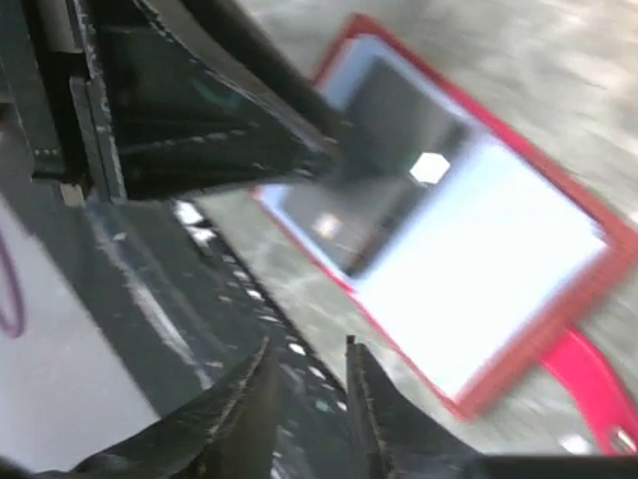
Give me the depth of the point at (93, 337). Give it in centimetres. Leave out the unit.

39.3

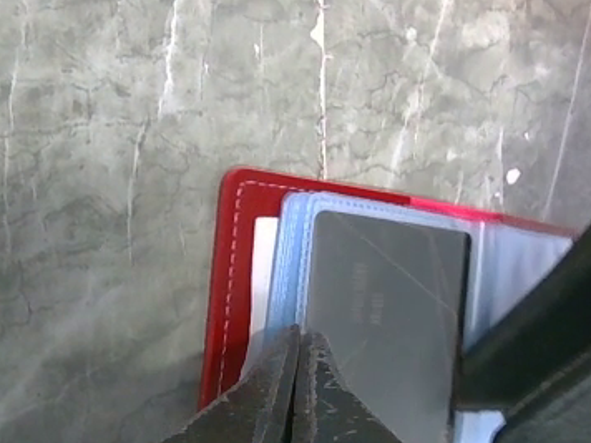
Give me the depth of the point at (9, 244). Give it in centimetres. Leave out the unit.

11.8

